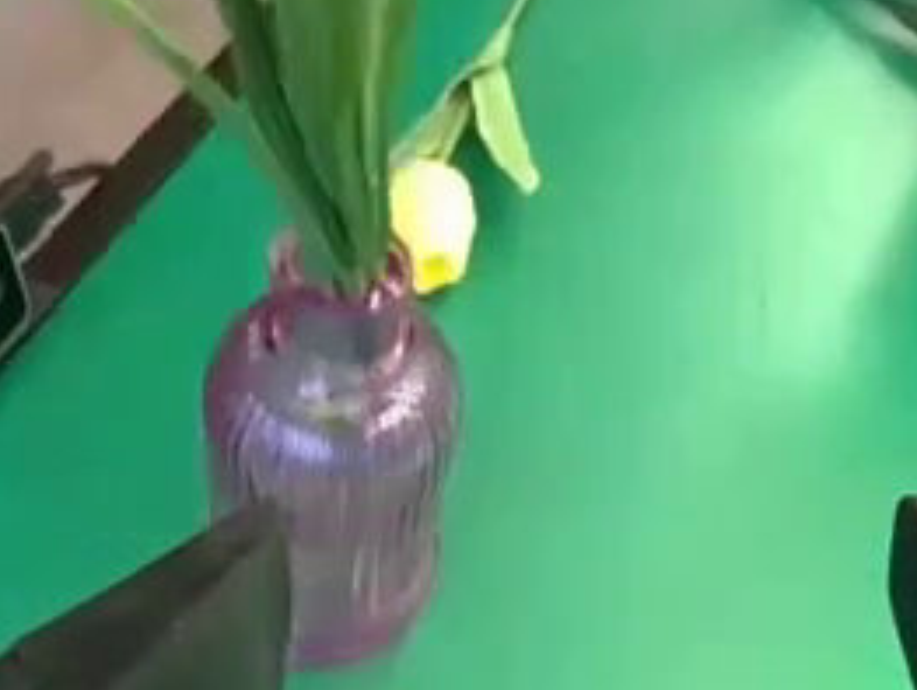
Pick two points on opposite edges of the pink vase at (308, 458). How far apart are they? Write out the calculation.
Real size ≈ 5.5 cm
Edge pixels: (209, 446), (445, 476)
Size in pixels = √((445 - 209)² + (476 - 446)²) = 238 px
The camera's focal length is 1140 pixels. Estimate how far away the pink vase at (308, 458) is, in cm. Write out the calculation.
Depth = focal length · real size / size in pixels = 1140 · 5.5 / 238 = 26.3 cm
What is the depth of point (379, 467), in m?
0.256
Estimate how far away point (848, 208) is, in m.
0.471
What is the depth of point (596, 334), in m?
0.409
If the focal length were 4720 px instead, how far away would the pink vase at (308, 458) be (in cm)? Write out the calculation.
Depth = focal length · real size / size in pixels = 4720 · 5.5 / 238 = 109.1 cm
